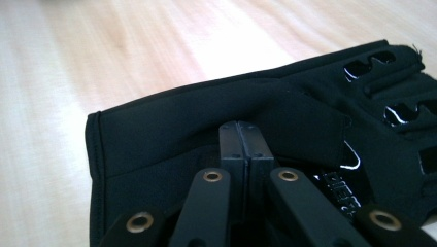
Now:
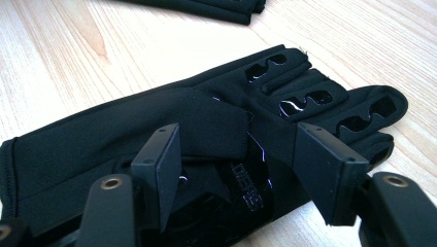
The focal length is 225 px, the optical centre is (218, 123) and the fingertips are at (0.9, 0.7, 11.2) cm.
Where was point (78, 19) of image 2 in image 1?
[98, 7]
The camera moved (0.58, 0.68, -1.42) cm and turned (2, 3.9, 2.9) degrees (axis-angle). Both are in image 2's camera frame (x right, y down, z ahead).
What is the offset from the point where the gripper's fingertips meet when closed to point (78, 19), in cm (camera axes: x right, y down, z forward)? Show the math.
In image 1: (98, 7)
Lens distortion: small
With the camera's turn undone = (98, 7) rotated by (-2, -3.9, -2.9) degrees = (74, 19)
Disparity in x = 74 − 78 = -4 px, too small to triangulate
Depth ≈ 18.4 cm
Right of the camera = (x − centre x) × depth ÷ focal length = (78 − 218) × 18.4 ÷ 225 = -11.4 cm
Down from the camera = (y − centre y) × depth ÷ focal length = (19 − 123) × 18.4 ÷ 225 = -8.5 cm
From the fingertips = (right, down, depth) − fingertips = (-11.4, -8.5, 18.4) − (0.9, 0.7, 11.2) = (-12.3, -9.2, 7.2) cm
If I closed now, would that point be between the fingertips? no
